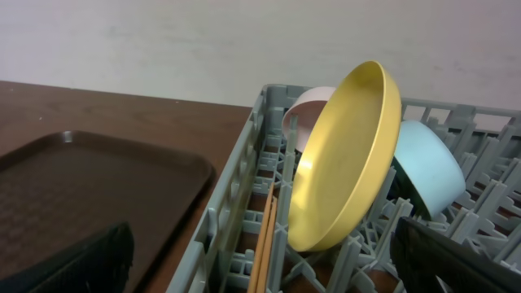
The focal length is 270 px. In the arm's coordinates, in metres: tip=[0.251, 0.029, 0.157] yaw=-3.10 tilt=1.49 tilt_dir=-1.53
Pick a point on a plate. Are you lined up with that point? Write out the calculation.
Plate: pixel (346, 159)
Going straight down, the gripper lands: below the picture
Error right in the picture ≈ 0.092 m
Error up in the picture ≈ 0.166 m
Picture right, in the arm's axes = (cos(yaw), sin(yaw)) = (cos(-3.10), sin(-3.10)) = (-0.999, -0.042)
Picture up, in the arm's axes = (-sin(yaw), cos(yaw)) = (0.042, -0.999)
Move = error right * picture right + error up * picture up = 0.092 * (-0.999, -0.042) + 0.166 * (0.042, -0.999) = (-0.085, -0.170) m
Goal = tip + move = (0.251, 0.029) + (-0.085, -0.170) = (0.166, -0.141) m
Distance to move = sqrt((-0.085)^2 + (-0.170)^2) = 0.190 m
Lined up (within 0.02 m)? 0.190 >= 0.02, so no
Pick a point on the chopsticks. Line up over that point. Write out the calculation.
Chopsticks: pixel (264, 243)
Going straight down, the gripper lands: below the picture
Error right in the picture ≈ 0.011 m
Error up in the picture ≈ 0.123 m
Picture right, in the arm's axes = (cos(yaw), sin(yaw)) = (cos(-3.10), sin(-3.10)) = (-0.999, -0.042)
Picture up, in the arm's axes = (-sin(yaw), cos(yaw)) = (0.042, -0.999)
Move = error right * picture right + error up * picture up = 0.011 * (-0.999, -0.042) + 0.123 * (0.042, -0.999) = (-0.006, -0.123) m
Goal = tip + move = (0.251, 0.029) + (-0.006, -0.123) = (0.245, -0.094) m
Distance to move = sqrt((-0.006)^2 + (-0.123)^2) = 0.123 m
Lined up before the move (within 0.02 m)? 0.123 >= 0.02, so no
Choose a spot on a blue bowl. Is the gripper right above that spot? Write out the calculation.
Blue bowl: pixel (423, 166)
Going straight down, the gripper lands: below the picture
Error right in the picture ≈ 0.168 m
Error up in the picture ≈ 0.156 m
Picture right, in the arm's axes = (cos(yaw), sin(yaw)) = (cos(-3.10), sin(-3.10)) = (-0.999, -0.042)
Picture up, in the arm's axes = (-sin(yaw), cos(yaw)) = (0.042, -0.999)
Move = error right * picture right + error up * picture up = 0.168 * (-0.999, -0.042) + 0.156 * (0.042, -0.999) = (-0.161, -0.163) m
Goal = tip + move = (0.251, 0.029) + (-0.161, -0.163) = (0.090, -0.134) m
Distance to move = sqrt((-0.161)^2 + (-0.163)^2) = 0.229 m
Lined up (within 0.02 m)? 0.229 >= 0.02, so no
